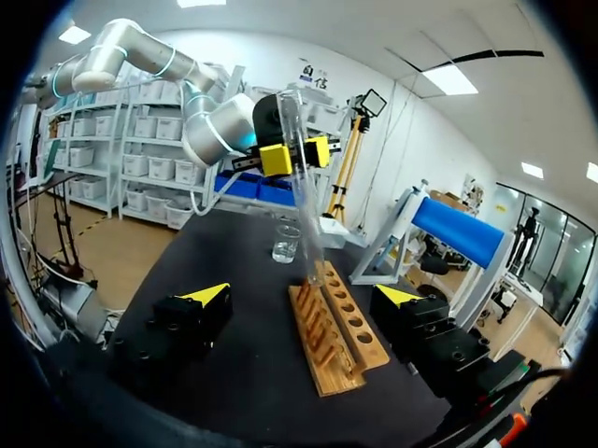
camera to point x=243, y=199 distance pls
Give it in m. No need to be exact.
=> 1.8
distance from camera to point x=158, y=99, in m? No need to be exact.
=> 1.3
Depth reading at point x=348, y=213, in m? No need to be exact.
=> 2.7
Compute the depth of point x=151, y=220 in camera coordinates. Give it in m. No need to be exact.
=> 1.7
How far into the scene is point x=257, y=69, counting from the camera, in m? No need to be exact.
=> 1.9
